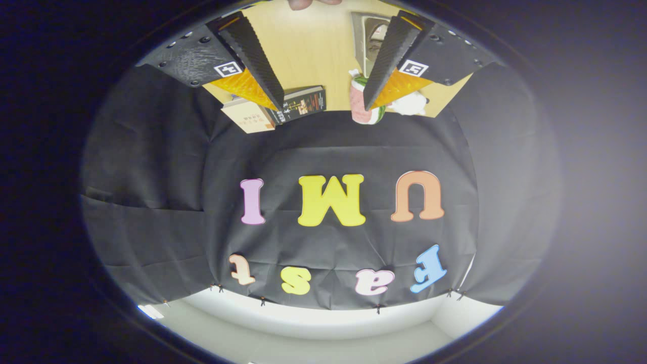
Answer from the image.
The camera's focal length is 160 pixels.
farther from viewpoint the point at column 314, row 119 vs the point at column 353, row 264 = The point at column 314, row 119.
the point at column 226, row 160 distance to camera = 95.8cm.
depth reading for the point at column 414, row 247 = 72.7cm.
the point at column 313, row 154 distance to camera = 87.4cm.
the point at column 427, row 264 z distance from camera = 68.8cm.
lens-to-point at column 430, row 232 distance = 72.3cm.
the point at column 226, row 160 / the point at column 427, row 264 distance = 150.7cm.
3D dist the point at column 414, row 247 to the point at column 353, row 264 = 36.4cm.
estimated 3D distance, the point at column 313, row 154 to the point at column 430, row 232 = 85.2cm.
